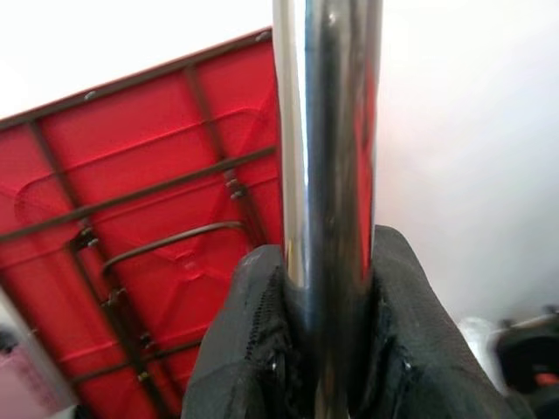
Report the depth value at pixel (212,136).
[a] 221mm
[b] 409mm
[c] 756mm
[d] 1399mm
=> [c]
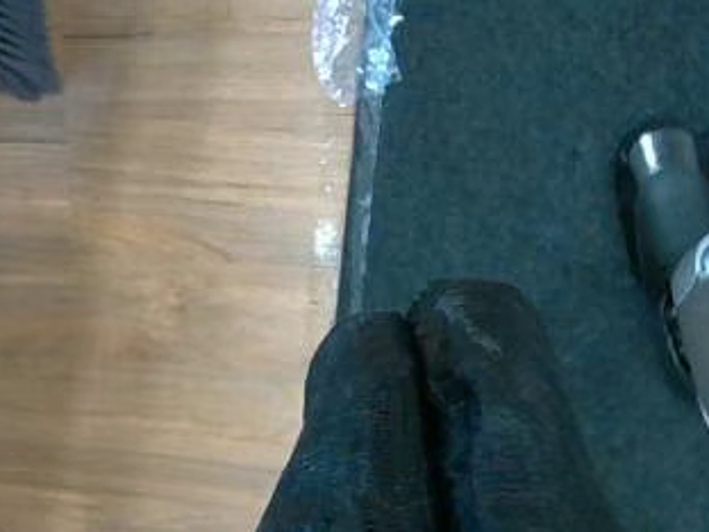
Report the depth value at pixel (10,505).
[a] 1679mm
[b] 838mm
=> [b]
